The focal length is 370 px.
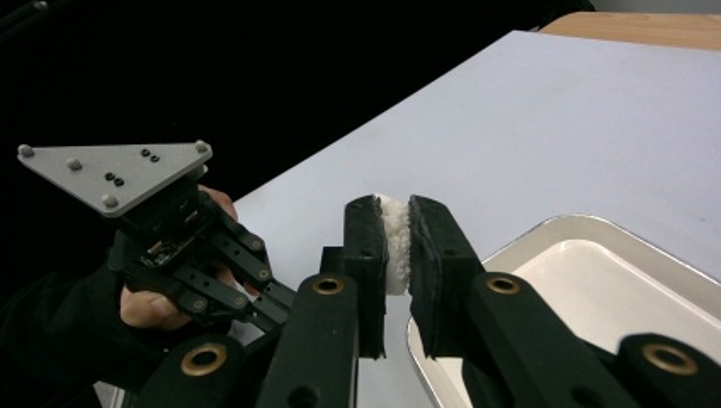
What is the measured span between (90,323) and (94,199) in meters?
0.146

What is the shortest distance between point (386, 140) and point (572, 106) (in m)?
0.208

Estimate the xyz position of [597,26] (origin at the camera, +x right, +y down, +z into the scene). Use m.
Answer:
(0.329, -0.246, 0.504)

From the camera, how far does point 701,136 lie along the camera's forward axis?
0.268m

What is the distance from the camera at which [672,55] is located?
1.155 feet

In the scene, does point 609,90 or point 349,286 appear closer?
point 349,286

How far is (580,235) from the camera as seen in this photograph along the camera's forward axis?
0.808ft

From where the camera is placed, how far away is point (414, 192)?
36.9 cm

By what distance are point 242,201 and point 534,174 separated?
1.240ft

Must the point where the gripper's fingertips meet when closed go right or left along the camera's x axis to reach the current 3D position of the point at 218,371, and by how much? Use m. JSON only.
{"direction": "left", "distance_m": 0.030}

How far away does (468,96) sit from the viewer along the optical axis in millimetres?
469

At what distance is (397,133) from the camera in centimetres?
47.7

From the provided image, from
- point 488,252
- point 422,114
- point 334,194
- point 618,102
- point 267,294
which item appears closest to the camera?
point 267,294

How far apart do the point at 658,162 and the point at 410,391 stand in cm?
24.2

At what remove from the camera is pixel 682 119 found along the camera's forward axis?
0.945ft

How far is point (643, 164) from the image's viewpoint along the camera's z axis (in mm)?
273

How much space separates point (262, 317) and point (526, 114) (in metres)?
0.329

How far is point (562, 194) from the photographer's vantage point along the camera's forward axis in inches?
11.23

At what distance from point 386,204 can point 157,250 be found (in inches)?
5.99

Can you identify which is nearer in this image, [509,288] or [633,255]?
[509,288]

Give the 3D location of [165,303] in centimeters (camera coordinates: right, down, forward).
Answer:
(-11.2, 5.7, 21.3)

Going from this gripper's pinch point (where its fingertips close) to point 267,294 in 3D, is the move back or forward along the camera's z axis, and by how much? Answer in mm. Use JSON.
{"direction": "forward", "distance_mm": 102}

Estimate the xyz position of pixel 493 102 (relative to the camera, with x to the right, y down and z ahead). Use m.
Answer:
(0.157, -0.119, 0.428)

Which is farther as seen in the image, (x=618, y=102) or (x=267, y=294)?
(x=618, y=102)

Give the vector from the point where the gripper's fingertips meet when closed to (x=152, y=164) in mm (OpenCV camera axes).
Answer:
(-107, -28, 62)

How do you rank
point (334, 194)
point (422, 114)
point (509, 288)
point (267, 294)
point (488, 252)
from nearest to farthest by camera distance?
point (509, 288), point (267, 294), point (488, 252), point (334, 194), point (422, 114)

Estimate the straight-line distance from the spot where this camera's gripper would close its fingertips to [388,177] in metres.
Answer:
0.299
